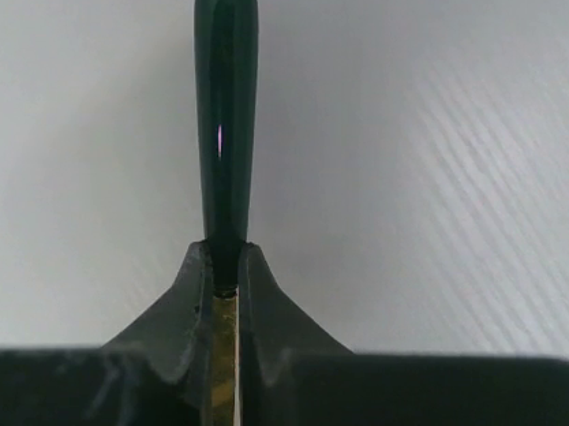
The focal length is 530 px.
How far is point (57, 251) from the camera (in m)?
0.199
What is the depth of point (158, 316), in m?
0.093
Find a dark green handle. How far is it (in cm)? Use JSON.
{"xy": [227, 19], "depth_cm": 12.0}
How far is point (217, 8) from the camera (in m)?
0.120
